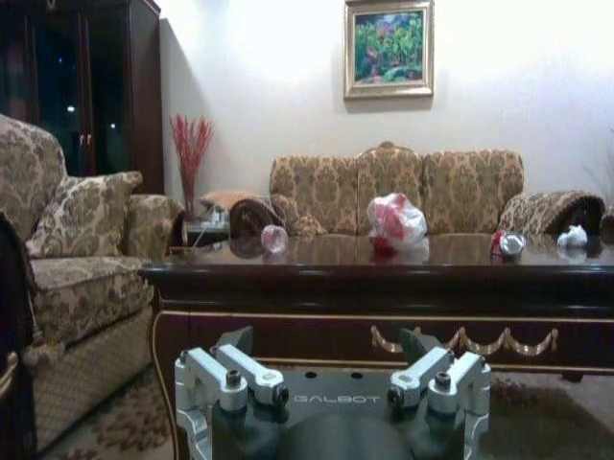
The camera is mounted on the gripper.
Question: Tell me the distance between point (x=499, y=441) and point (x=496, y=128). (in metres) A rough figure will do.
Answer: 2.3 m.

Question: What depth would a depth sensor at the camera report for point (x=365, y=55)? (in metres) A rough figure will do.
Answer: 2.8 m.

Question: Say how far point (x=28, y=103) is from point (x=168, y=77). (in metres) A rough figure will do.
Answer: 1.2 m.

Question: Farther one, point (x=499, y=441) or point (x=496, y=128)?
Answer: Point (x=496, y=128).

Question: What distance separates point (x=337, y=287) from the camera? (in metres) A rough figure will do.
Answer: 0.8 m.

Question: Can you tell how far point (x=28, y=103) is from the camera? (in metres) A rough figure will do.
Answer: 2.8 m.

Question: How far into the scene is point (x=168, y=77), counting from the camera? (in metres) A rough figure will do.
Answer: 3.1 m.

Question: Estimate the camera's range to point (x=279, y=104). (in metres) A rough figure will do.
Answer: 3.0 m.

